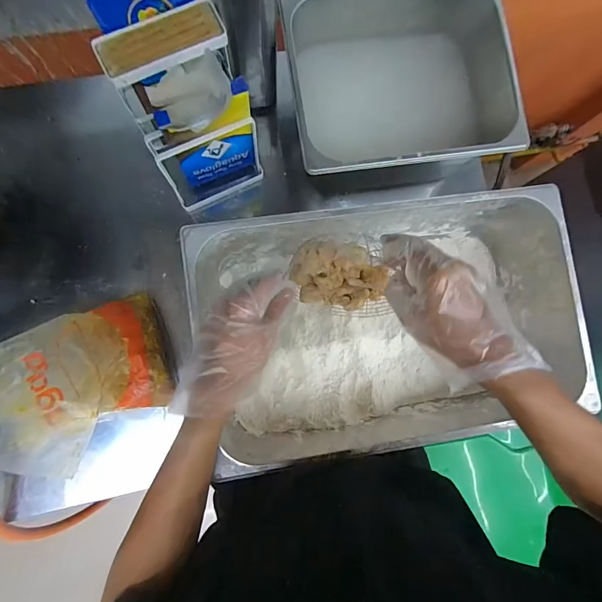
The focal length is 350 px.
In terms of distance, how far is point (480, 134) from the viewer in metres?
0.596

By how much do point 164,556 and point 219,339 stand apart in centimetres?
21.1

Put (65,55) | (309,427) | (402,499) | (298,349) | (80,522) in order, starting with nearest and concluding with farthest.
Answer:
1. (402,499)
2. (309,427)
3. (298,349)
4. (80,522)
5. (65,55)

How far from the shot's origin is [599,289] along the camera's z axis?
645 millimetres

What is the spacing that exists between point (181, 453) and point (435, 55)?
715 mm

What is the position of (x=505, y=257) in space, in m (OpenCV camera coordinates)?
(0.339, -0.071, 0.573)

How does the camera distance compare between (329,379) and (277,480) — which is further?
(329,379)

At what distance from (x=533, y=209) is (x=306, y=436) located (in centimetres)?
46.2

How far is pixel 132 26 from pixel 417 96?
47.6cm

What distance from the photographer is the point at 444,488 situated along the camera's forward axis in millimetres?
387

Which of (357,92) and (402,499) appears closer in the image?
(402,499)

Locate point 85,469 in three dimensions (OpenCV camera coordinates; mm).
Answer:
(-386, 302, 611)

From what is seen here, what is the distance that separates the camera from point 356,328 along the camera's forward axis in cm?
55.7

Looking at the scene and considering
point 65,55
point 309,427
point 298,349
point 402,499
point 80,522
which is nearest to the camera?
point 402,499

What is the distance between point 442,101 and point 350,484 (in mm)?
641

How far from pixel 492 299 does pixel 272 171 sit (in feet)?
1.717

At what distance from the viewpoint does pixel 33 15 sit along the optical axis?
70.4 centimetres

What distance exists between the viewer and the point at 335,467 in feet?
1.348

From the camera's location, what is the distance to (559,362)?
1.623 feet

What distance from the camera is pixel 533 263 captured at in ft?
1.718

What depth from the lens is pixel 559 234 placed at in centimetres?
47.5

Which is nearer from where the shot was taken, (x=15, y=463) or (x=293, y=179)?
(x=15, y=463)

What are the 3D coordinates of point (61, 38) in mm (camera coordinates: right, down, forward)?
(-502, -547, 748)
